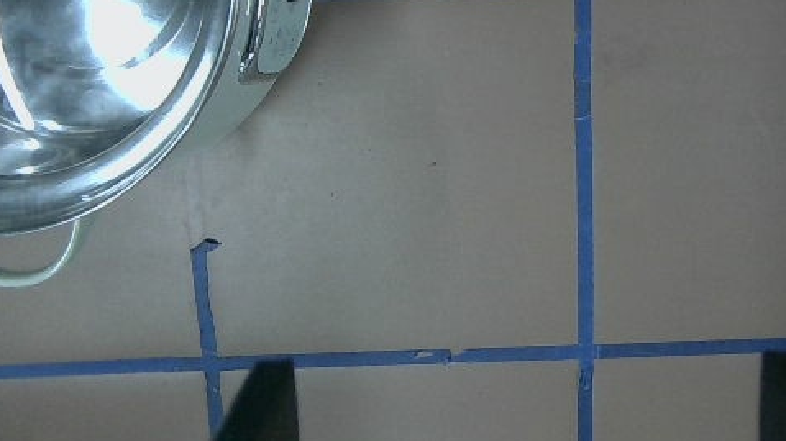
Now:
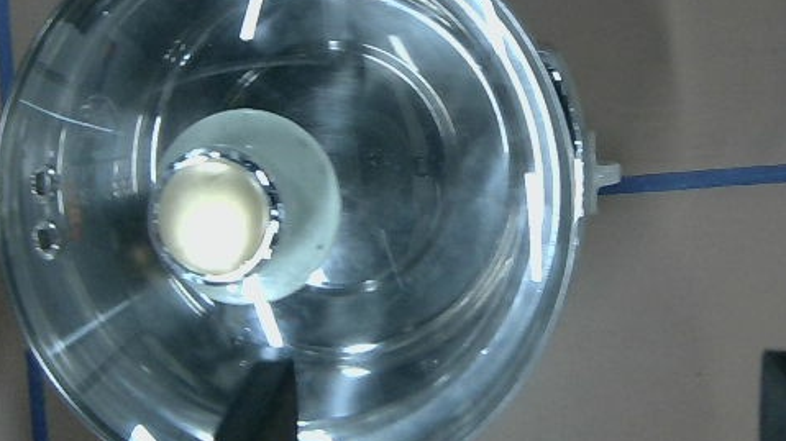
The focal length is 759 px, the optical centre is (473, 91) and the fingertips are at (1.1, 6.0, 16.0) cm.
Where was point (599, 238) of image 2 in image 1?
[347, 40]
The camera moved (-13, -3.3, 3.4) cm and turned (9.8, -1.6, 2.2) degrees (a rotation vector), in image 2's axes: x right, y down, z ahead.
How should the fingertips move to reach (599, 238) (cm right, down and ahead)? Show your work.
In image 1: (347, 40)
Lens distortion: small
With the camera's turn undone = (347, 40) rotated by (-9.8, 1.6, -2.2) degrees = (369, 175)
Parallax in x = 369 - 599 = -230 px
Pixels from centre = 369 - 473 = -104 px
Depth = (focal length × move right - pixels from centre × move ahead) / parallax = (759 × (-13) - (-104) × 3.4) / (-230) = (-9867 - (-353.6)) / (-230) = -9513.4 / (-230) = 41.4 cm
Right of the camera = (x - centre x) × depth / focal length = (599 - 473) × 41.4 / 759 = 6.9 cm
Down from the camera = (y - centre y) × depth / focal length = (238 - 91) × 41.4 / 759 = 8.0 cm
From the fingertips = (right, down, depth) - fingertips = (6.9, 8.0, 41.4) - (1.1, 6.0, 16.0) = (5.8, 2.0, 25.4) cm
Between the fingers? no
